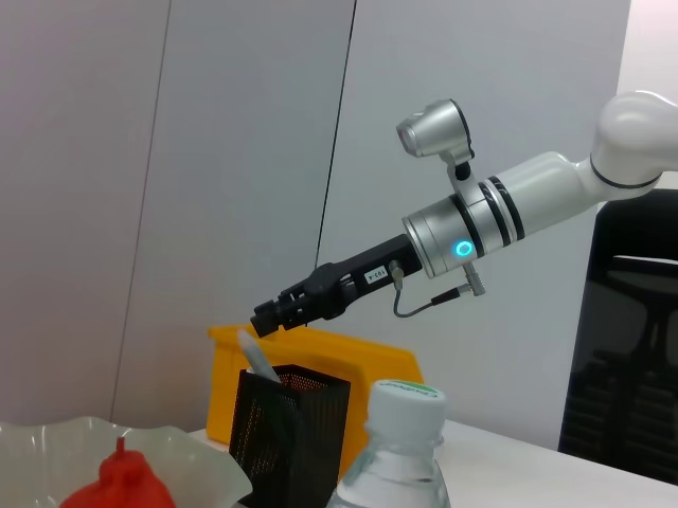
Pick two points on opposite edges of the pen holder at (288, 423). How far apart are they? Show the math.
Real span ≈ 9.5 cm
Opposite edges: (232, 431), (342, 446)
Span in the image = √((342 - 232)² + (446 - 431)²) = 111 px
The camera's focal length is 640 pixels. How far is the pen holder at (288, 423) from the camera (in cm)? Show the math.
Distance = focal length × real span / span in the image = 640 × 9.5 / 111 = 54.8 cm
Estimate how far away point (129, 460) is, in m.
0.417
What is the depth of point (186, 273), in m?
0.740
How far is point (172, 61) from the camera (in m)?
0.677
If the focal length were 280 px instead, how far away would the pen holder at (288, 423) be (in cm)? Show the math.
Distance = focal length × real span / span in the image = 280 × 9.5 / 111 = 24.0 cm
